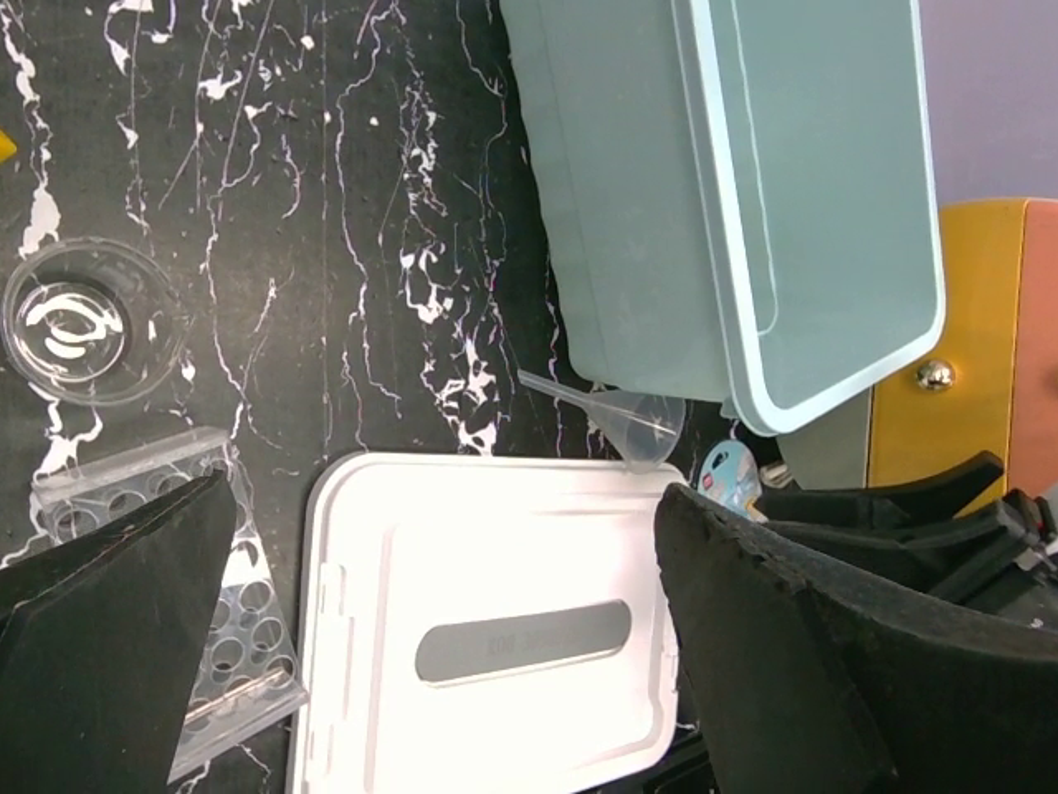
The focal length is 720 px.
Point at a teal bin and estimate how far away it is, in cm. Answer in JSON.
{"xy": [752, 323], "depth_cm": 32.6}
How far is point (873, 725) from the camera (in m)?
0.072
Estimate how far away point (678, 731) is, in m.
0.528
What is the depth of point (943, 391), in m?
0.455
